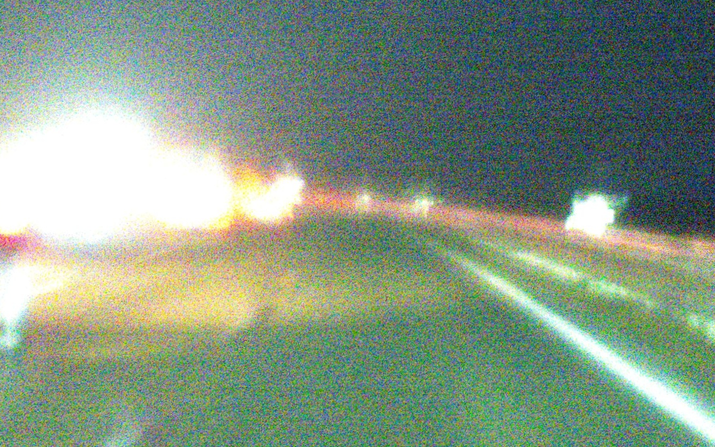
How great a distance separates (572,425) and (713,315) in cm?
685

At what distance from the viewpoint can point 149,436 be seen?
11.2m

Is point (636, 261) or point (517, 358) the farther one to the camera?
point (636, 261)

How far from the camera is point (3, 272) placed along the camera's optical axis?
47.6 feet

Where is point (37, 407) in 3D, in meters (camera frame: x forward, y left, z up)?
(13.04, 2.28, -1.31)

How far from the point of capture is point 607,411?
12.4m

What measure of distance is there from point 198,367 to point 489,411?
163 inches

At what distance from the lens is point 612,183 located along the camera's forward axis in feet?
83.6

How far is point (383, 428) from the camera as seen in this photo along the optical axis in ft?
39.3

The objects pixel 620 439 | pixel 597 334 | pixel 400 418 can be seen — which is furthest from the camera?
pixel 597 334

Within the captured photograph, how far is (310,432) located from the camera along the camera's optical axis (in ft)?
38.4

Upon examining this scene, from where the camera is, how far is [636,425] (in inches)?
473

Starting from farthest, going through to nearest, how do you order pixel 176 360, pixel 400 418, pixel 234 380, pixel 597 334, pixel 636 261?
pixel 636 261
pixel 597 334
pixel 176 360
pixel 234 380
pixel 400 418

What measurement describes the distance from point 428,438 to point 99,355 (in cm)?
604

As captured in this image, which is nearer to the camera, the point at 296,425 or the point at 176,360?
the point at 296,425

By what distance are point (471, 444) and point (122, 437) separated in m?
2.16

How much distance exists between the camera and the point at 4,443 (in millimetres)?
11130

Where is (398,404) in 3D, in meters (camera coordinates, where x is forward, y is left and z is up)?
(13.22, -0.30, -1.31)

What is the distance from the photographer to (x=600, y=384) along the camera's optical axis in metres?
14.0

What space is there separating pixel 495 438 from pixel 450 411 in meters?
1.54

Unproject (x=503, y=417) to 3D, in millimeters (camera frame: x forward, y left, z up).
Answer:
(12604, -1013, -1342)

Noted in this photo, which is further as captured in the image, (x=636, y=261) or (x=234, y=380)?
(x=636, y=261)

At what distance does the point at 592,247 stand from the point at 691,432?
1402 centimetres
